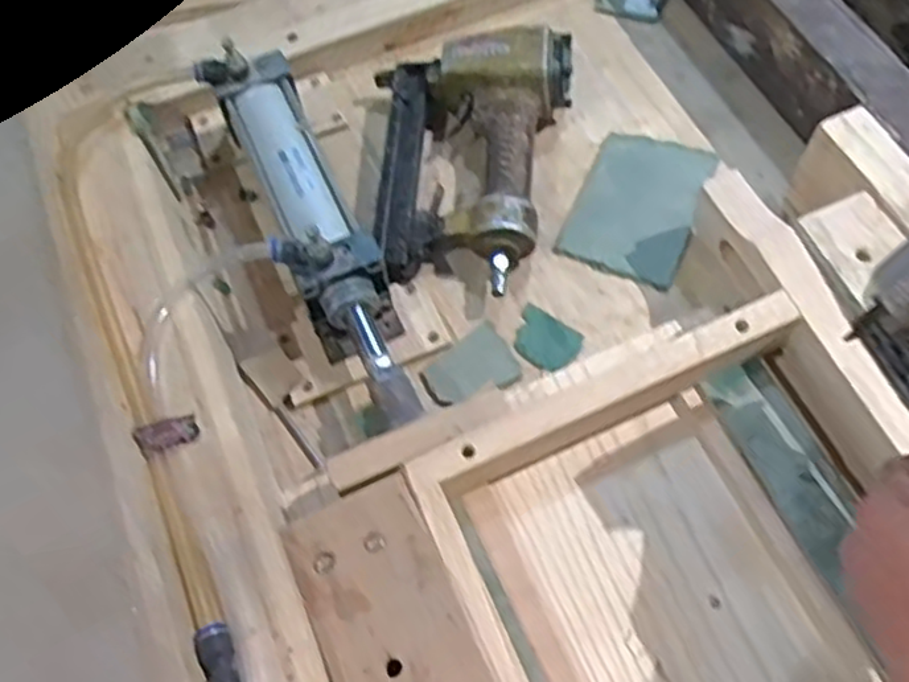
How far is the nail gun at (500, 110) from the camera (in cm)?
63.9
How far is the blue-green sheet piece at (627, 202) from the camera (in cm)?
65.0
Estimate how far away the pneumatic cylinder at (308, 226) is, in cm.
59.8
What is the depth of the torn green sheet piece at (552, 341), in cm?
60.3
